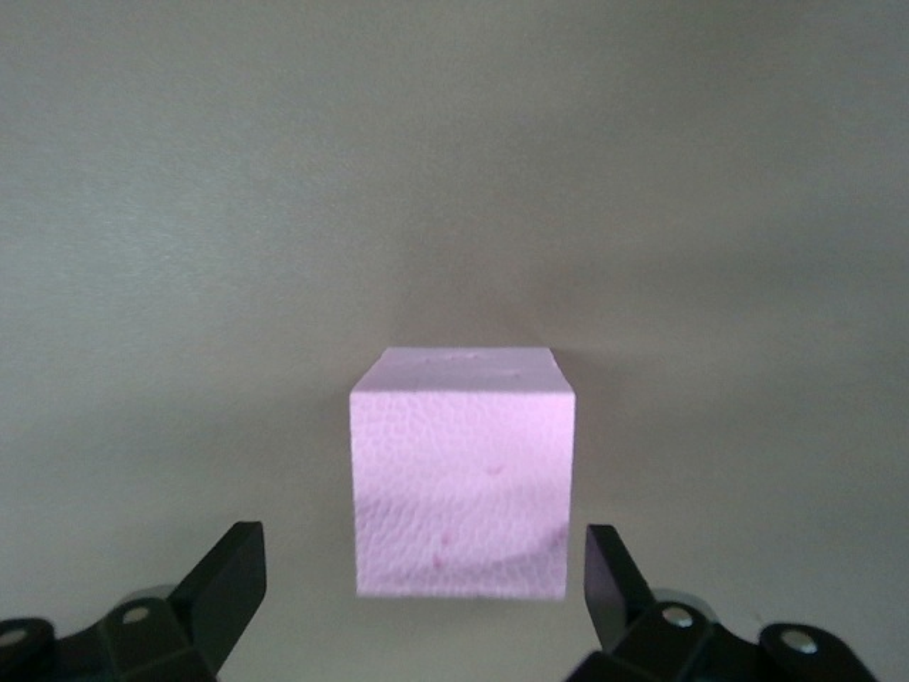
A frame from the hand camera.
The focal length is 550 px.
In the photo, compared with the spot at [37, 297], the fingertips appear lower.
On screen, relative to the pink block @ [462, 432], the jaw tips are lower.
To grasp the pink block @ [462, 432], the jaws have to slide right.
